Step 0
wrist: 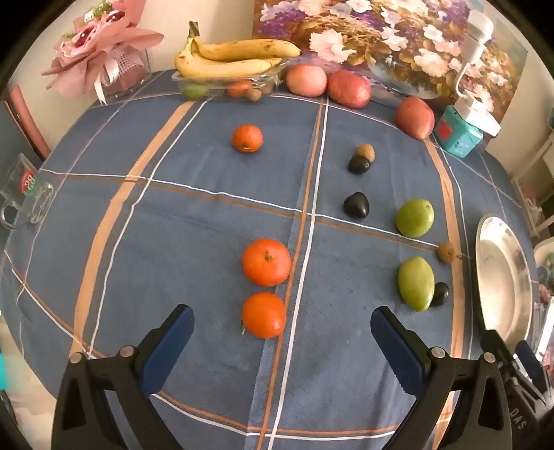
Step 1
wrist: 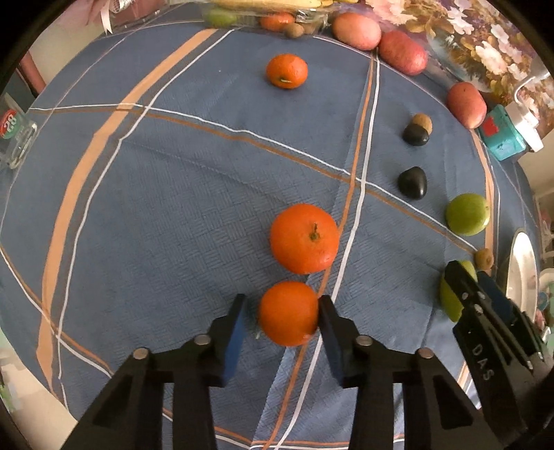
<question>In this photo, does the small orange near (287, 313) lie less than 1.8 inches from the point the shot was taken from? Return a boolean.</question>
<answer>False</answer>
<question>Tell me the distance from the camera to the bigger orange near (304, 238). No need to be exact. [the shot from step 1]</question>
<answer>Somewhere near 4 inches.</answer>
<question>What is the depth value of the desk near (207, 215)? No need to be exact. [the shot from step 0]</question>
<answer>8 inches from the camera.</answer>
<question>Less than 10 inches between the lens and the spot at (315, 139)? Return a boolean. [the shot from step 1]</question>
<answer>True</answer>
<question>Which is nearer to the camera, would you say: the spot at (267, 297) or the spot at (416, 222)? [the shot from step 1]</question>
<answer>The spot at (267, 297), by the look of it.</answer>
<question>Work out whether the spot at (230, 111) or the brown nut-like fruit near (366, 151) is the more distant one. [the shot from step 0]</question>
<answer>The spot at (230, 111) is the farther one.</answer>
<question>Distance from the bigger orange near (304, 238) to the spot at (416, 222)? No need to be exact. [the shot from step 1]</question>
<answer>5 inches</answer>
